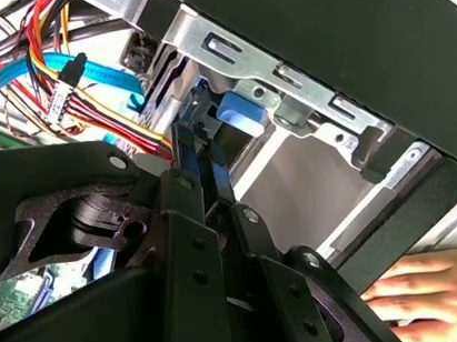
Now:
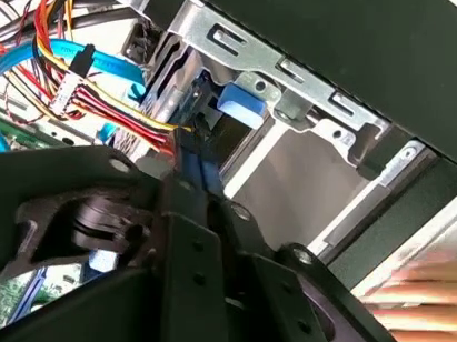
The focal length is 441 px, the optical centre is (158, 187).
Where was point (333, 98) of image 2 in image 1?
[333, 102]
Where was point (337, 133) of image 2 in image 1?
[339, 137]
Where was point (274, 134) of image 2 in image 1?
[275, 141]
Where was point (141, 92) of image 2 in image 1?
[140, 102]
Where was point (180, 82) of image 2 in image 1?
[178, 91]
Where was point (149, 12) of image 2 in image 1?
[142, 24]
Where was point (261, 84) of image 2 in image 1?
[260, 91]
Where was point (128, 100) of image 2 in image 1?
[127, 110]
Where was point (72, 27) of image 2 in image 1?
[69, 40]
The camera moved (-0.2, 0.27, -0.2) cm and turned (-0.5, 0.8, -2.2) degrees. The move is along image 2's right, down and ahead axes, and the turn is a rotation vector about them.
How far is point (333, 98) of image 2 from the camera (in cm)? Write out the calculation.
Match in image 1: (333, 102)
Lens distortion: small
Without the rotation = (333, 102) rotated by (0.5, -0.8, 2.2) degrees = (329, 105)
Parallax in y = 105 − 98 = 7 px, too small to triangulate
Depth ≈ 14.4 cm
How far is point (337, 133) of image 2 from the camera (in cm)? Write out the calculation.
Match in image 1: (339, 137)
Lens distortion: small
Without the rotation = (339, 137) rotated by (0.5, -0.8, 2.2) degrees = (334, 140)
Parallax in y = 140 − 133 = 7 px, too small to triangulate
Depth ≈ 16.3 cm
